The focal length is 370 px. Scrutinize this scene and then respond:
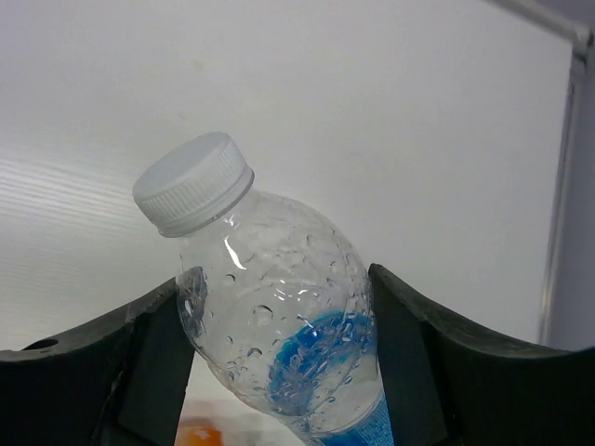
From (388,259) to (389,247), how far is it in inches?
0.51

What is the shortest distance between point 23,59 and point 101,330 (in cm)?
31.3

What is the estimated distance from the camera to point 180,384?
114mm

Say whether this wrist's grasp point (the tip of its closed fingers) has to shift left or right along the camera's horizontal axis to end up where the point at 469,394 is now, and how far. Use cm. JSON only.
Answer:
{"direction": "right", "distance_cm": 3.3}

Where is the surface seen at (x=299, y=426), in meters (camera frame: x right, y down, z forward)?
(0.000, 0.074, 0.134)

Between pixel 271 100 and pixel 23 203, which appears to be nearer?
pixel 23 203

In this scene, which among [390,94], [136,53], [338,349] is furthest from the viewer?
[390,94]

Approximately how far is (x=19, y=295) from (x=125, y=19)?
0.805ft

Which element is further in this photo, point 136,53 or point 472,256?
point 472,256

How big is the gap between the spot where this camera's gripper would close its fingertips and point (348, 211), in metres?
0.240

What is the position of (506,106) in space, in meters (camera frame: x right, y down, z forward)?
(0.262, -0.151, 0.460)

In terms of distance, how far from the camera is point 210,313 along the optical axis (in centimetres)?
10.9

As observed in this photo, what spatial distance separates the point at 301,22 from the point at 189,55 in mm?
121

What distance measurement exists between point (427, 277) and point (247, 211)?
0.346 metres

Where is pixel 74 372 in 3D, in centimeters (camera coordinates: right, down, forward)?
(-3.8, 2.5, 6.1)

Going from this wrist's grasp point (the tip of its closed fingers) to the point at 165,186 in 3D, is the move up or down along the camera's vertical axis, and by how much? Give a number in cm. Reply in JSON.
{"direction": "up", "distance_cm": 2.9}

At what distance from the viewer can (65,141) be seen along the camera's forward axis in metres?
0.297

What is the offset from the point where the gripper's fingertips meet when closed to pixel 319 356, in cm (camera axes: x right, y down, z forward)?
(1.1, 2.1, -3.6)

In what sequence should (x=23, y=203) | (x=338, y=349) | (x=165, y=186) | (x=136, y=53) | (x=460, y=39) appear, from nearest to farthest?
1. (x=165, y=186)
2. (x=338, y=349)
3. (x=23, y=203)
4. (x=136, y=53)
5. (x=460, y=39)

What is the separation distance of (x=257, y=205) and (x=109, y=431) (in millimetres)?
66

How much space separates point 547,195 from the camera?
18.90 inches

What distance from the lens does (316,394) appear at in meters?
0.121

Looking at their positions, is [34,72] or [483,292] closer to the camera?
[34,72]

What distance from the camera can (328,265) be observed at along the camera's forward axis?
11.4 centimetres

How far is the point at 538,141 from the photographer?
0.478m

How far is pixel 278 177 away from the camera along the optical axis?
356 millimetres

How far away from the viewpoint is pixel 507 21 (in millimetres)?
467
